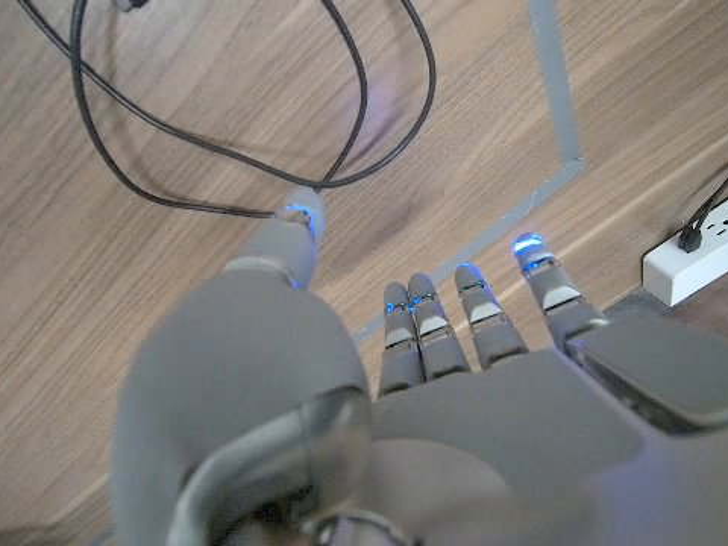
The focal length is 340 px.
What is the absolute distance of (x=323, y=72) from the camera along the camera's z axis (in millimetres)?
228

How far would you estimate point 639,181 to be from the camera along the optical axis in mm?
366

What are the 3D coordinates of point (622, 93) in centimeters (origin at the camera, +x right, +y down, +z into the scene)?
(22.3, -14.2, 29.9)

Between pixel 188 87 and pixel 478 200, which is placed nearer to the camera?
pixel 188 87

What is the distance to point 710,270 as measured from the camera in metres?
0.418

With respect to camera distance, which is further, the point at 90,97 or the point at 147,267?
the point at 147,267

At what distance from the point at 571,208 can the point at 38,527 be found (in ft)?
2.465

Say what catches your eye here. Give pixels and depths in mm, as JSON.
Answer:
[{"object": "white power strip", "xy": [718, 240], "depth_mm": 399}]

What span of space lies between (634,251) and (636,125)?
17.8 centimetres

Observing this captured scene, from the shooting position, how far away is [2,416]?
314 millimetres

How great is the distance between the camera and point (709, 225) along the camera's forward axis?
41.2 cm

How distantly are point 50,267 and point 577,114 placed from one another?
440 millimetres

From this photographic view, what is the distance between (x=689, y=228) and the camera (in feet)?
1.306

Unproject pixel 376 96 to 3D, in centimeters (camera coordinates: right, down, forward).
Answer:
(0.9, -11.5, 24.6)

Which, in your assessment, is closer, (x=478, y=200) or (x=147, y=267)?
(x=147, y=267)

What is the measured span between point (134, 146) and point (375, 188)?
0.173 m

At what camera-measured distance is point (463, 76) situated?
0.837 feet

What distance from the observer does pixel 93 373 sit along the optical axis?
1.034 feet
